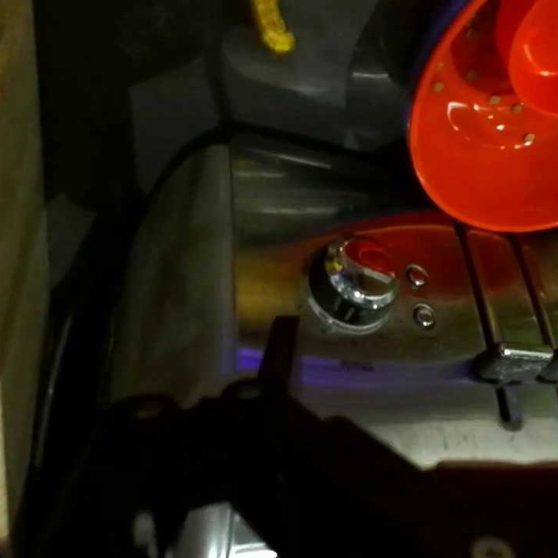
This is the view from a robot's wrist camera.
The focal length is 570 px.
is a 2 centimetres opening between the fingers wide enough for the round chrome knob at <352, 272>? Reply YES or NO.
NO
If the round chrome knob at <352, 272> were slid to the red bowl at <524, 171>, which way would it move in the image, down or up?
up
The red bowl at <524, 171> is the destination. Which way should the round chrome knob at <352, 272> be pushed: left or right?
right
